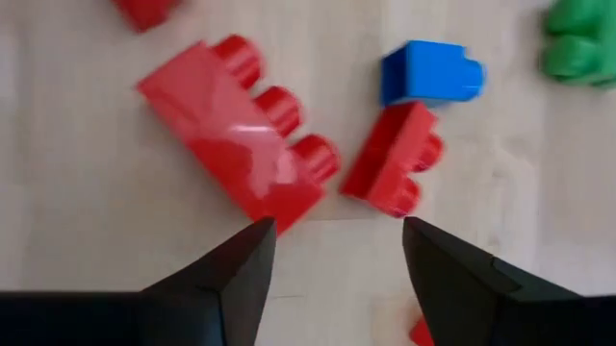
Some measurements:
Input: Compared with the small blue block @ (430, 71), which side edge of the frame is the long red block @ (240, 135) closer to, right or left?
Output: Left.
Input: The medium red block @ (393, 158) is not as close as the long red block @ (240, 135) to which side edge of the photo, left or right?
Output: Left.
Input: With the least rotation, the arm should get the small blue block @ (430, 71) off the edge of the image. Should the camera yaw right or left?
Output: Left.
